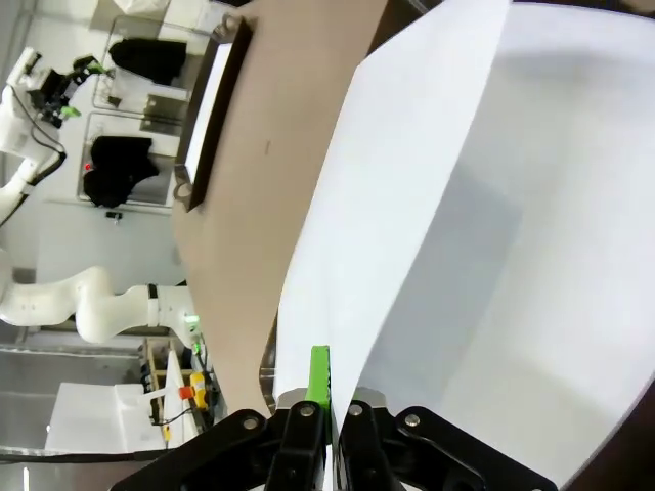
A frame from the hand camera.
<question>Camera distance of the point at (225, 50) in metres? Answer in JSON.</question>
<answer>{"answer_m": 0.689}</answer>
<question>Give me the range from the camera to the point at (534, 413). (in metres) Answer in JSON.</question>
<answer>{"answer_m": 0.145}</answer>
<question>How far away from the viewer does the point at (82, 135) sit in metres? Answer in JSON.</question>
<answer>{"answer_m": 3.817}</answer>
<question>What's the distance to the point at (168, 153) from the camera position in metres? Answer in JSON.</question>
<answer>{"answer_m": 4.507}</answer>
